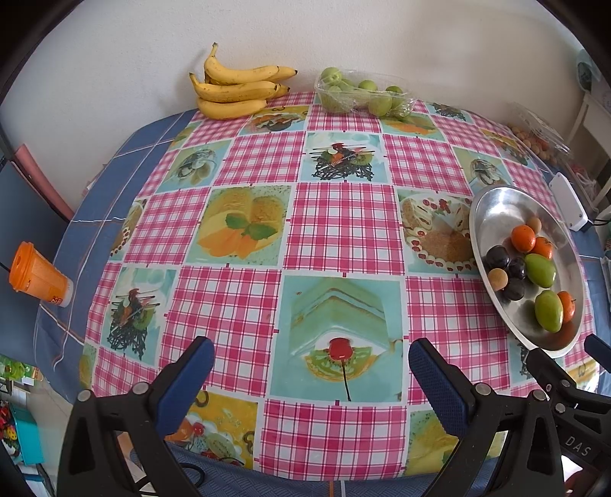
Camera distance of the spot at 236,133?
The camera is 355 mm from the spot at 236,133.
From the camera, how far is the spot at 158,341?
207 mm.
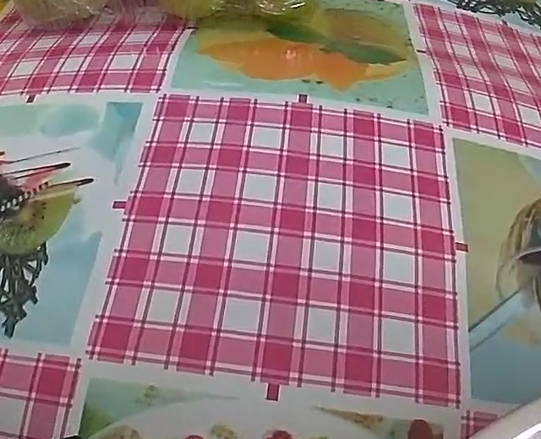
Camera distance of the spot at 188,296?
The camera is 169 mm from the spot at 188,296.
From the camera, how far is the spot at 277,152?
207 mm.
